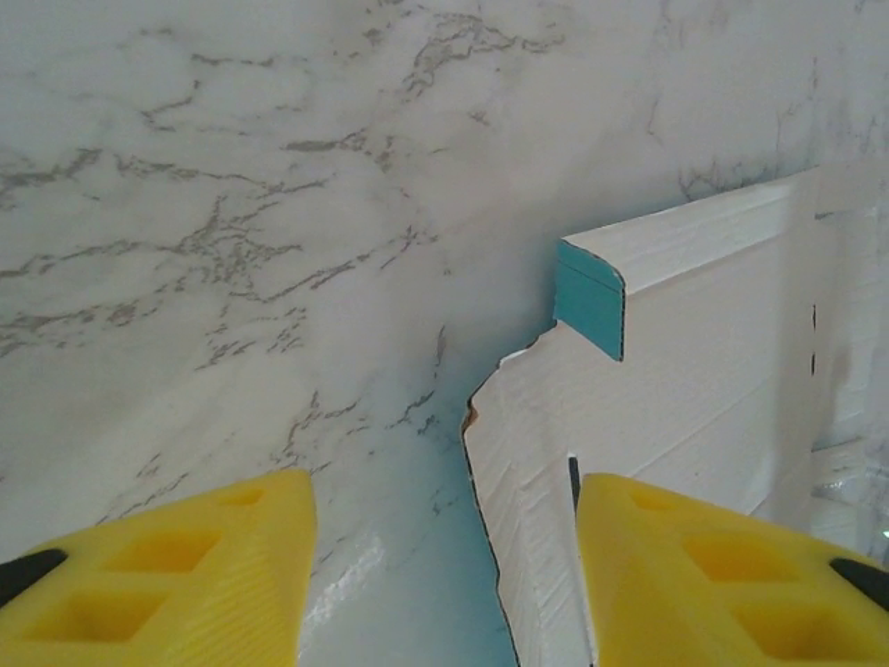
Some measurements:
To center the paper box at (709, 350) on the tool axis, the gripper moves 11.1 cm right and 5.0 cm down.
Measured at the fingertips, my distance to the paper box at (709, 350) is 18.0 cm.
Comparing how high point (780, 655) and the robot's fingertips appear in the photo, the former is lower.
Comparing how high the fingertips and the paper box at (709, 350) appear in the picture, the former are lower.
